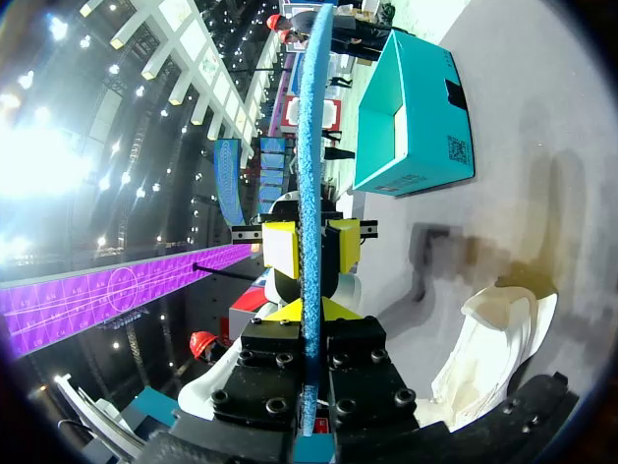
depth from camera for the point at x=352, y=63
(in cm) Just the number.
487.7
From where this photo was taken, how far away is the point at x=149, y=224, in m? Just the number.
5.170
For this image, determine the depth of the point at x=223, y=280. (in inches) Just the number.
306.5
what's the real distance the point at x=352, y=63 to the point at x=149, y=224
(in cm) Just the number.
815.2
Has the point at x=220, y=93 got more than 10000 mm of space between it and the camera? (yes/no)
No.
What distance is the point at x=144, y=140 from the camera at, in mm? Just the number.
4211
